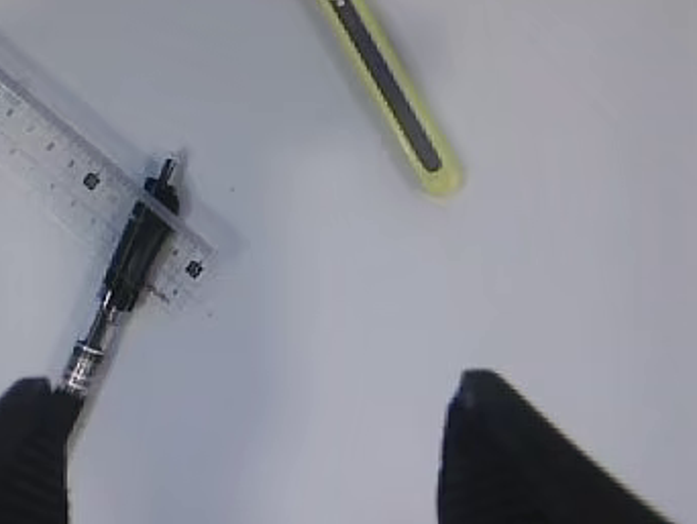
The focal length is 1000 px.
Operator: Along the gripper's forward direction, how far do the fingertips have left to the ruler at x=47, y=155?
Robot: About 24.3cm along the axis.
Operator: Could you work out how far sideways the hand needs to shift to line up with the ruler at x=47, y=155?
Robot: 6.8cm left, more or less.
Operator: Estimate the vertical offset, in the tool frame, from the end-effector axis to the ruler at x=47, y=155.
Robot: Move 6.6cm down.
